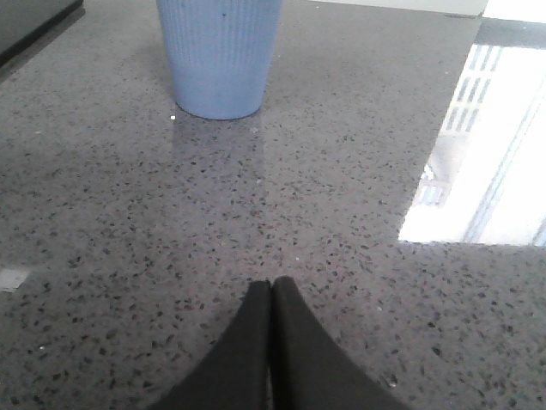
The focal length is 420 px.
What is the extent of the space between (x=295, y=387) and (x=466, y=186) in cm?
19.7

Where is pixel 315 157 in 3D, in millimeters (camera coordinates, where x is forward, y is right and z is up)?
(237, 24, 27)

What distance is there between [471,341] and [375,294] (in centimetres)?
3.6

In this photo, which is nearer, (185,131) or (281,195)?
(281,195)

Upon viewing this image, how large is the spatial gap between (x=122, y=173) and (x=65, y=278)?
0.222ft

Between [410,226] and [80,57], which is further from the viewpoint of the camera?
[80,57]

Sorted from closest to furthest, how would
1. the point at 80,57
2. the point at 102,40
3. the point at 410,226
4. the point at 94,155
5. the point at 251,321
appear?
the point at 251,321
the point at 410,226
the point at 94,155
the point at 80,57
the point at 102,40

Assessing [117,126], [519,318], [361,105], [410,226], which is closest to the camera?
[519,318]

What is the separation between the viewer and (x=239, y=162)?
22.6 cm

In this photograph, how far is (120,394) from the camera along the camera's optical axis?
0.126 meters

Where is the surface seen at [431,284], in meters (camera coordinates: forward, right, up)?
(0.171, 0.064, -0.032)

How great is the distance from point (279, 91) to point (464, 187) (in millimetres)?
144

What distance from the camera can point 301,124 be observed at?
0.267 meters

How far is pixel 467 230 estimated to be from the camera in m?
0.200

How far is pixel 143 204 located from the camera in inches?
7.59

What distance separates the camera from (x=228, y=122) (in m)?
0.259

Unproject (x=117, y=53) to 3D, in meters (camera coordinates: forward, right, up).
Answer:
(0.330, -0.122, 0.118)

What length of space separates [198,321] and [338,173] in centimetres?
11.6

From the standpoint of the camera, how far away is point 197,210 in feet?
0.631

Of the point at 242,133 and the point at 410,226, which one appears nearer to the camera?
the point at 410,226

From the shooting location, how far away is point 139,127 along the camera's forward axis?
0.803 feet

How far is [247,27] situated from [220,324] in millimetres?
160

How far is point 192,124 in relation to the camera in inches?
9.97
